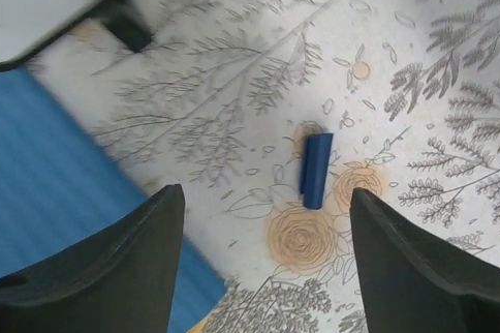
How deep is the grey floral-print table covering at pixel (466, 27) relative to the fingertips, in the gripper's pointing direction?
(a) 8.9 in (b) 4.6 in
b
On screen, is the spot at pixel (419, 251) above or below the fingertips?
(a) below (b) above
a
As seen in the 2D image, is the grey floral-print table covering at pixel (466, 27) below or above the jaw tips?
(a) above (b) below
a
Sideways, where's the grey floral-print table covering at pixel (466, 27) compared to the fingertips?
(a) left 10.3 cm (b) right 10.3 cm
b
